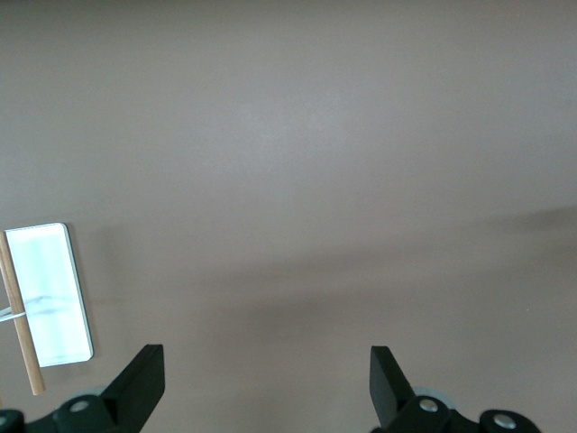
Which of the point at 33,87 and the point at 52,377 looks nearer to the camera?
the point at 33,87

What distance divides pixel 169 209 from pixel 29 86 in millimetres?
293

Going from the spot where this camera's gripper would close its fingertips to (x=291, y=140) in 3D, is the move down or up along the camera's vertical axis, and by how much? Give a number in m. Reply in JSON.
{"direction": "up", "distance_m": 0.190}

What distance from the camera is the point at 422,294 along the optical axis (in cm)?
58.7

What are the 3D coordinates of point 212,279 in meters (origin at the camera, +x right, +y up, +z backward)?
(-0.132, -0.098, -0.585)

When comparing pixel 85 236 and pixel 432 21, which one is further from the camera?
pixel 85 236

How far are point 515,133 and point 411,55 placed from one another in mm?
209

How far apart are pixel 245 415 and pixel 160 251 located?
0.325 metres

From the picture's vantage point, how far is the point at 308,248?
578 mm

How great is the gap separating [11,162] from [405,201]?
25.39 inches

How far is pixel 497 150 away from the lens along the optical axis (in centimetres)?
55.8

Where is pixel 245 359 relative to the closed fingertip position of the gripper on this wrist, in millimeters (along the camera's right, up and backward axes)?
(-68, -178, -437)

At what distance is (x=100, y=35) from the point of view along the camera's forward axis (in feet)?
1.773

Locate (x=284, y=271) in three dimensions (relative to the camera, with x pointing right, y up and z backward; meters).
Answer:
(-0.011, -0.086, -0.583)

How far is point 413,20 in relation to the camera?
535 millimetres

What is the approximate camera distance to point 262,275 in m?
0.584

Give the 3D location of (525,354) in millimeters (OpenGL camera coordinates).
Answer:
(404, -231, -598)

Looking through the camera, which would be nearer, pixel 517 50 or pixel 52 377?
pixel 517 50

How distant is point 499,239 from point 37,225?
76.5 centimetres

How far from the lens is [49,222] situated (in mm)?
575

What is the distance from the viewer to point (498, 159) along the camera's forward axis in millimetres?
560

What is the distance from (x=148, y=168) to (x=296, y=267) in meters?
0.290

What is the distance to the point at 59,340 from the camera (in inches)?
23.46

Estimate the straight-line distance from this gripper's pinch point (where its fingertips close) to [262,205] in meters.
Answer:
0.417

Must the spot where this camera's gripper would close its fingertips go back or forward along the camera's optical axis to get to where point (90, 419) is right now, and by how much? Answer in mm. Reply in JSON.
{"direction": "back", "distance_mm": 67}
